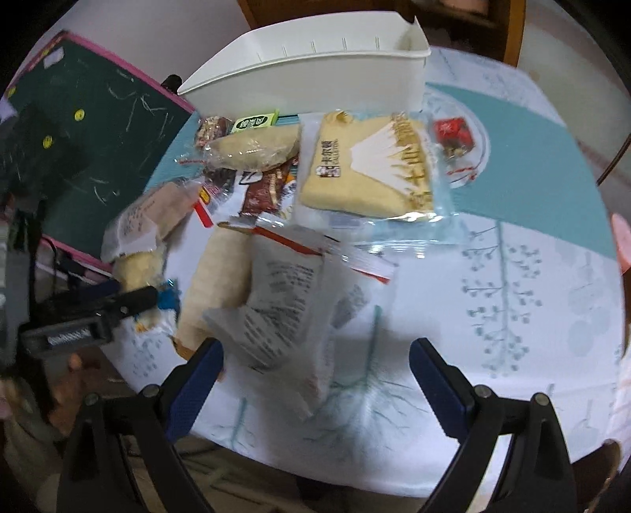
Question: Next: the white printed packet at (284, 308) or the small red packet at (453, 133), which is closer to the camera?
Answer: The white printed packet is nearer the lens.

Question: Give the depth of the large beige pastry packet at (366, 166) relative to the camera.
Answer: Looks like 15.8 cm.

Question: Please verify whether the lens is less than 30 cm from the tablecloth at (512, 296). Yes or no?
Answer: yes

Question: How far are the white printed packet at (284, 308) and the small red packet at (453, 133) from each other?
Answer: Approximately 19.7 cm.

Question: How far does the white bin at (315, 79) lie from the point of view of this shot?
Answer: I'd say 18.9 cm.

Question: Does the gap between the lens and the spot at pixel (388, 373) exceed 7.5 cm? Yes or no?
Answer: yes

